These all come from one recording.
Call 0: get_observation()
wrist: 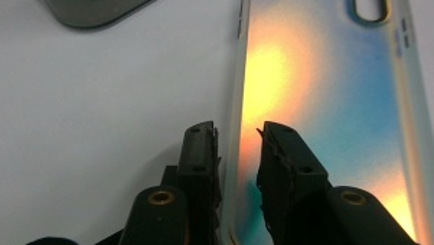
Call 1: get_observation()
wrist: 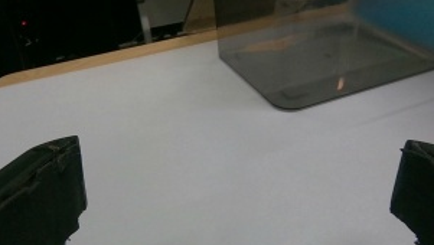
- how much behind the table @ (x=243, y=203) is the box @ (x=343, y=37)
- 60 millimetres
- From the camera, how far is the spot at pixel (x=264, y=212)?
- 197 millimetres
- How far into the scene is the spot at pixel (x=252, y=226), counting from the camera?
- 189 millimetres
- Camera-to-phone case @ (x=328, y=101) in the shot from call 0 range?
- 131 millimetres
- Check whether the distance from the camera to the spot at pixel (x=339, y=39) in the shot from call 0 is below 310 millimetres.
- yes
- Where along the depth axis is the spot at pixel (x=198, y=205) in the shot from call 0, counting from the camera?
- 74 millimetres
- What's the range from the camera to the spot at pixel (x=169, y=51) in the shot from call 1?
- 416 millimetres
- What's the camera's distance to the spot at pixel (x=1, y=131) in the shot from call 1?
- 286 millimetres
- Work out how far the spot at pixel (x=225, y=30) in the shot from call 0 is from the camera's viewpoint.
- 146 millimetres
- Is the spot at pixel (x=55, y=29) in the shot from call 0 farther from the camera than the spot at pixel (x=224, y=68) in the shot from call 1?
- no
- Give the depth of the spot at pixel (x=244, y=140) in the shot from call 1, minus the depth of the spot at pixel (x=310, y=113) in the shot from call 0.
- 129 millimetres
